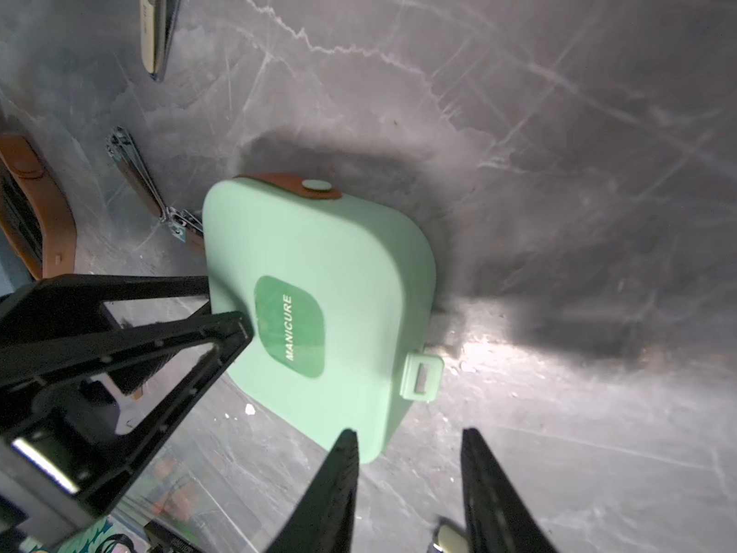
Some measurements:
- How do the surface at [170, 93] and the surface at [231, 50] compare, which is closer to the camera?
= surface at [231, 50]
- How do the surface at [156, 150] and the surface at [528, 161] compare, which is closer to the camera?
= surface at [528, 161]
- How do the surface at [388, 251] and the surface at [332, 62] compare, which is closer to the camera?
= surface at [388, 251]
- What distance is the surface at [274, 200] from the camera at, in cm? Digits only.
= 11.4
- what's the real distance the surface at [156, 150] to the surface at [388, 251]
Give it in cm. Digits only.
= 18.1
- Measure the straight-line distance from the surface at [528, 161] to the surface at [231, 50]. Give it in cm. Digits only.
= 13.8
